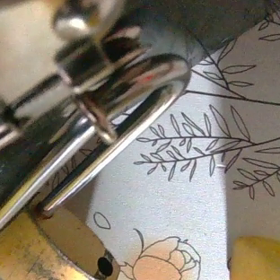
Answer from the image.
Question: How far apart are point (262, 164) and point (119, 98) in real space, point to point in mm?
Answer: 49

Question: Tell me how far into the scene point (39, 224) sits, measured from the camera. (in mm)
Answer: 84

Question: which one closer to camera, point (173, 267) or point (13, 203)?
Answer: point (13, 203)

Question: Can you see whether point (119, 98) or point (262, 164) is farther from the camera?
Answer: point (262, 164)

Question: Measure the padlock located at (45, 262) to point (101, 223), straight line. (in mm)
Answer: 23

